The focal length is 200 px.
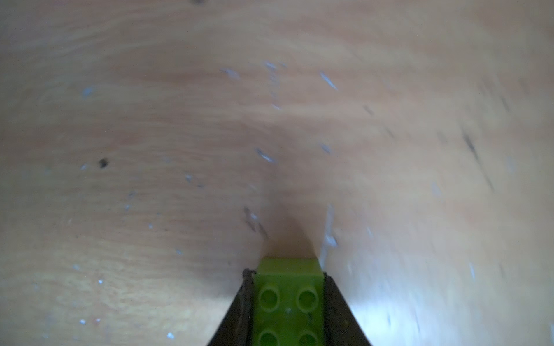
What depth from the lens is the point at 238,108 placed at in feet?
0.35

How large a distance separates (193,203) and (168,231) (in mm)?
21

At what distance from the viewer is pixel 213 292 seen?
10.9 cm

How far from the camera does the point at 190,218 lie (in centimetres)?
11.0

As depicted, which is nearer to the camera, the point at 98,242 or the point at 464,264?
the point at 464,264

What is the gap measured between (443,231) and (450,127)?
0.160 feet

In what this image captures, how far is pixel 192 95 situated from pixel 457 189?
0.14m

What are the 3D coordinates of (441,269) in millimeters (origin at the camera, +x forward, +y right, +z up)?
(95, 83, -45)

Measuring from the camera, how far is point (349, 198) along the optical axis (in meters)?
0.10

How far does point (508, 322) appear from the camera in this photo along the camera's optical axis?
0.298 feet

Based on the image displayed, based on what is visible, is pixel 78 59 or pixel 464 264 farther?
pixel 78 59

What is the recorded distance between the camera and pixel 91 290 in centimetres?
11.8

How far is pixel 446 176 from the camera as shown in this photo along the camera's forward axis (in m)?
0.09

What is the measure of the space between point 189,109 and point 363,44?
9.7cm

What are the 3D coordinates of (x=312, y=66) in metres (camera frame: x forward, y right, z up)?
(0.102, 0.019, 0.052)

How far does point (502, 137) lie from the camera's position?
0.298 feet

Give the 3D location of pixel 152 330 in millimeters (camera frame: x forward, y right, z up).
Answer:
(114, -71, -84)

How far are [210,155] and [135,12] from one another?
8.7 centimetres

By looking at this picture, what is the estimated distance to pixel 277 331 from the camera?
0.250 feet

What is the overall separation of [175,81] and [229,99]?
32mm

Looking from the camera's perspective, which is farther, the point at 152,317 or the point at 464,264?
the point at 152,317
